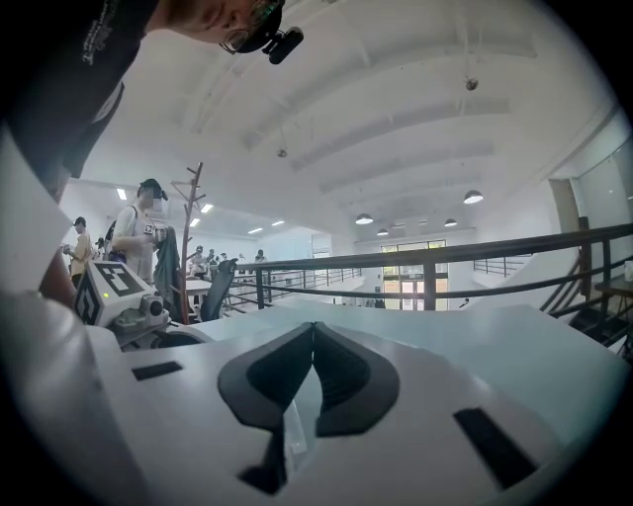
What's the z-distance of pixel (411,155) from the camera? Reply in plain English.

Relative to the camera, pixel (411,155) sits at a depth of 354.8 centimetres.

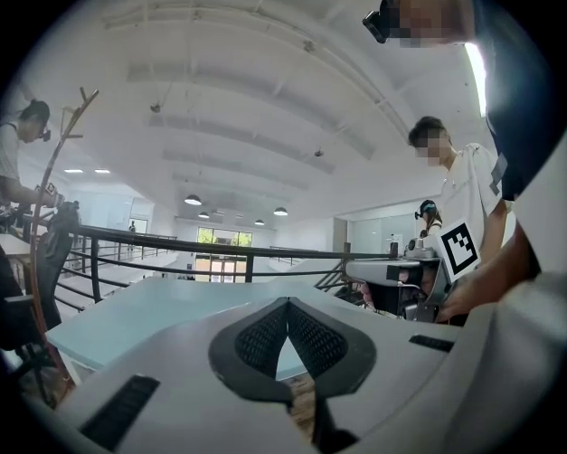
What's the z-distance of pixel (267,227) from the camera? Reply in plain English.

Relative to the camera, pixel (267,227) sits at a depth of 766.4 centimetres.

